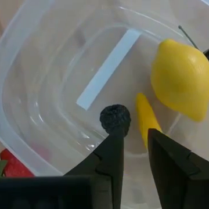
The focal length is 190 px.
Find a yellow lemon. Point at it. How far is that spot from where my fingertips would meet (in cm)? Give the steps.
Where the fingertips would meet: pixel (140, 136), depth: about 10.9 cm
Yellow lemon: pixel (181, 78), depth: about 12.6 cm
Forward = object depth - fingertip depth = 12.6 - 10.9 = 1.7 cm
Right of the fingertips: about 2.9 cm
Down from the fingertips: about -3.6 cm
Straight-line distance = sqrt(forward^2 + right^2 + down^2) = sqrt(1.7^2 + 2.9^2 + (-3.6)^2) = 4.9 cm
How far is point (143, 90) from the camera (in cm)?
16.6
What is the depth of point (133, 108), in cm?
16.4
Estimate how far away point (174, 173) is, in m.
0.069
